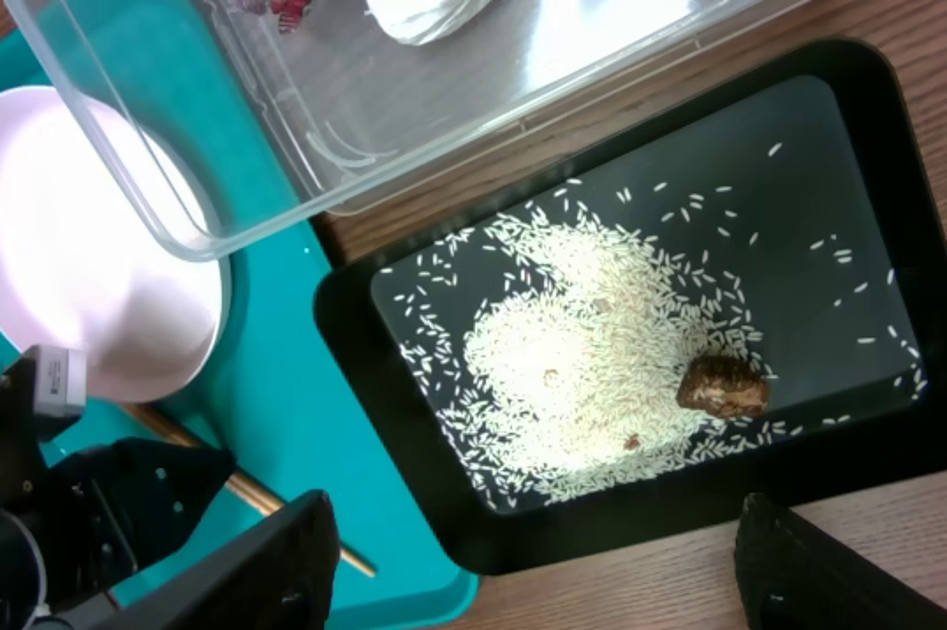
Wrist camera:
Width across the black tray at (817, 102), please. (in cm) Number only.
27.5
The white plate at (83, 287) or the black tray at (817, 102): which one is nearer the camera?
black tray
